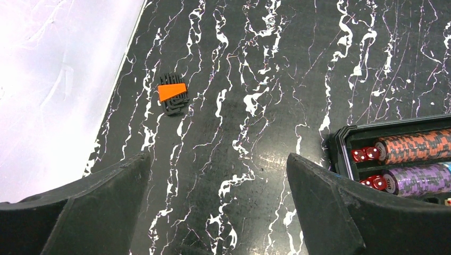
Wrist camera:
Prompt: How far away along the pointing direction is the case seen at 340,144 from the gripper fingertips in cm?
Response: 10.5

Prompt: from the fingertips, is the chip rolls seen at 415,146 under 20 centimetres away
Response: No

Prompt: How far laterally do the gripper fingers have to travel to be aligned with the case seen at 340,144 in cm? Use signs: + is left.
Response: -16.8

